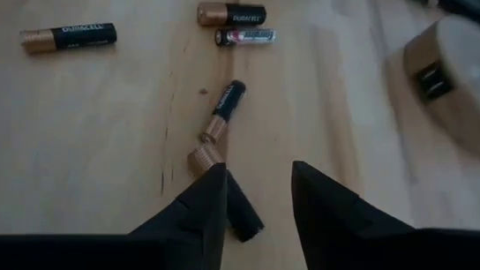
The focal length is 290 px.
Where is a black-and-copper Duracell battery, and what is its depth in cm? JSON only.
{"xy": [49, 40], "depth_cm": 14.0}
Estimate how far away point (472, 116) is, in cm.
22.7
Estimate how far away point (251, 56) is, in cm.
19.4
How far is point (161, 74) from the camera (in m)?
0.162
